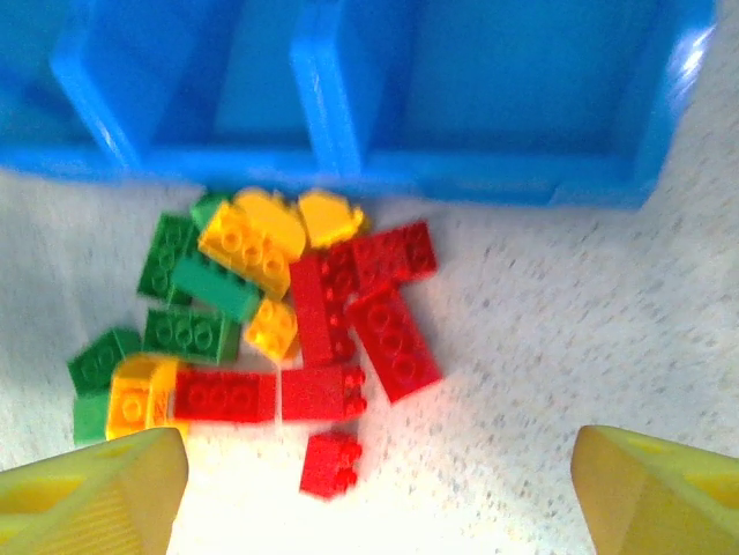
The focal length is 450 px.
### Estimate the distance from the camera to the blue bins at (370, 81). Give it in cm. Format: JSON
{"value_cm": 24}

### how far away is the spot at (312, 519) from the blue bins at (370, 81)
Give it in cm. Format: JSON
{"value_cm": 26}

### Which is farther out, the spot at (79, 332) or the spot at (566, 306)? Format: JSON
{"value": "spot at (79, 332)"}

### The small loose red brick at (329, 464) or the spot at (222, 430): which one is farther away from the camera? Format: JSON
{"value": "spot at (222, 430)"}

### Report the depth value at the spot at (439, 168). Give it in cm. Format: JSON
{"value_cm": 23}

### Calculate the distance from the small loose red brick at (329, 464) to the spot at (79, 332). Give it in cm. Format: JSON
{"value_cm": 24}

### Tell me the distance from the viewpoint to the spot at (710, 318). Give it in cm. Format: JSON
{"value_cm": 23}

### What's the z-distance of the spot at (312, 519) from the camera? Give it in cm. Format: JSON
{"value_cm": 27}

